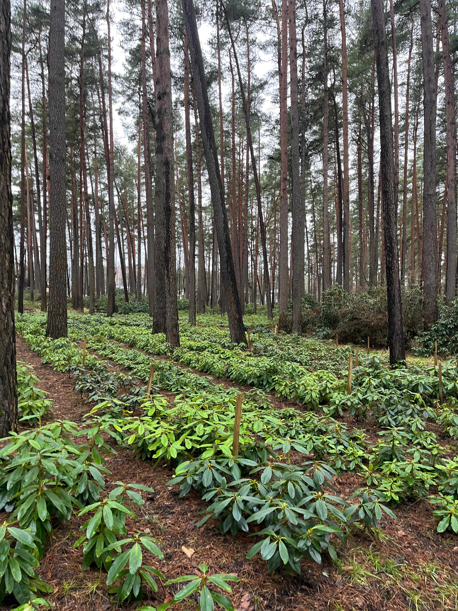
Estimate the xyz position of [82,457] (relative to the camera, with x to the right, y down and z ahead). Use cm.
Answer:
(-95, 98, 207)

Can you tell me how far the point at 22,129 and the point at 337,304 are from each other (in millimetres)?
17887

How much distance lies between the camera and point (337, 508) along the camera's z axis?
222 cm

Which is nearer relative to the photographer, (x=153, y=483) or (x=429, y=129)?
(x=153, y=483)

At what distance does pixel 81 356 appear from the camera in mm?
6480

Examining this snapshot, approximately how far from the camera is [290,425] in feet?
10.8

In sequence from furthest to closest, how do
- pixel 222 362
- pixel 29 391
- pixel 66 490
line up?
pixel 222 362 > pixel 29 391 > pixel 66 490

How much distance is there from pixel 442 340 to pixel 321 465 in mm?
8755

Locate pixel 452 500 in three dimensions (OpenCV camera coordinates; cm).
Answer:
(171, 148, 243)

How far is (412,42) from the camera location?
16.1 metres

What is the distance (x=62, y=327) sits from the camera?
29.5ft

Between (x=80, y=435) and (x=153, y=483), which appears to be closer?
(x=80, y=435)

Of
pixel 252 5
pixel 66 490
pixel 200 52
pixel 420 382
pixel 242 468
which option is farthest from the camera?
pixel 252 5

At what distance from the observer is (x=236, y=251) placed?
66.0 feet

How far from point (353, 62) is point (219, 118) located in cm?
756

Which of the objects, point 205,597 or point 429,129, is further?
point 429,129

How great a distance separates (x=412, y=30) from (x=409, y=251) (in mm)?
25454

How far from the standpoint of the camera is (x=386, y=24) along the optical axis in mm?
15039

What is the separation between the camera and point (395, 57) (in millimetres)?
14273

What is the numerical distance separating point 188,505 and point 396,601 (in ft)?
4.67

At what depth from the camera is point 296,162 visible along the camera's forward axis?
11.8m

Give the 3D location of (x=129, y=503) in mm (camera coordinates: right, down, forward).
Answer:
(-634, 1259, 2031)

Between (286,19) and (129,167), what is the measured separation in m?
17.1
